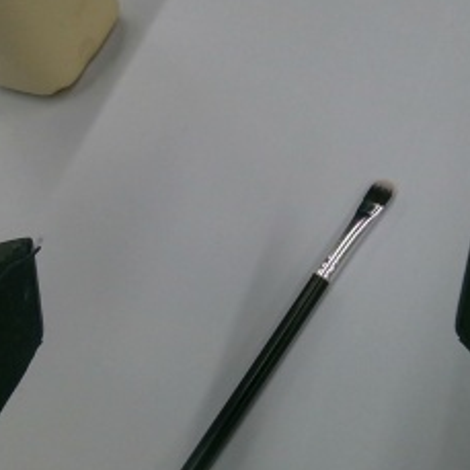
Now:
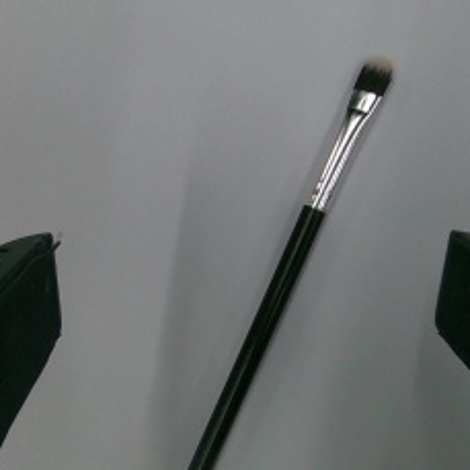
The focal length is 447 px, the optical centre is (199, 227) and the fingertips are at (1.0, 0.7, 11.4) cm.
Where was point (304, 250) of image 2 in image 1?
[307, 308]
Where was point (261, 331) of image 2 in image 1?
[260, 369]
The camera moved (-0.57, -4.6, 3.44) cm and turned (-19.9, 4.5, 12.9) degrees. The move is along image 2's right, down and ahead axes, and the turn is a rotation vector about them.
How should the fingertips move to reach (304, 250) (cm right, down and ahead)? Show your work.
Same point in image 1: (307, 308)
Lens distortion: small
Corrected for the turn = (307, 308) rotated by (19.9, -4.5, -12.9) degrees = (269, 130)
Parallax in y = 130 − 250 = -120 px
Pixels from centre = 130 − 227 = -97 px
Depth = (focal length × move down − pixels from centre × move ahead) ÷ parallax = (447 × (-4.6) − (-97) × 3.44) ÷ (-120) = (-2056.2 − (-333.68)) ÷ (-120) = -1722.52 ÷ (-120) = 14.4 cm
Right of the camera = (x − centre x) × depth ÷ focal length = (304 − 199) × 14.4 ÷ 447 = 3.4 cm
Down from the camera = (y − centre y) × depth ÷ focal length = (250 − 227) × 14.4 ÷ 447 = 0.7 cm
Offset = (right, down, depth) − fingertips = (3.4, 0.7, 14.4) − (1.0, 0.7, 11.4) = (2.4, 0.0, 3.0) cm
Between the fingers? no
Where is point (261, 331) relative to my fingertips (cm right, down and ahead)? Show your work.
Same point in image 1: (260, 369)
Lens distortion: small
Corrected for the turn = (260, 369) rotated by (19.9, -4.5, -12.9) degrees = (234, 198)
Parallax in y = 198 − 331 = -133 px
Pixels from centre = 198 − 227 = -29 px
Depth = (focal length × move down − pixels from centre × move ahead) ÷ parallax = (447 × (-4.6) − (-29) × 3.44) ÷ (-133) = (-2056.2 − (-99.76)) ÷ (-133) = -1956.44 ÷ (-133) = 14.7 cm
Right of the camera = (x − centre x) × depth ÷ focal length = (261 − 199) × 14.7 ÷ 447 = 2.0 cm
Down from the camera = (y − centre y) × depth ÷ focal length = (331 − 227) × 14.7 ÷ 447 = 3.4 cm
Offset = (right, down, depth) − fingertips = (2.0, 3.4, 14.7) − (1.0, 0.7, 11.4) = (1.0, 2.7, 3.3) cm
Between the fingers? no
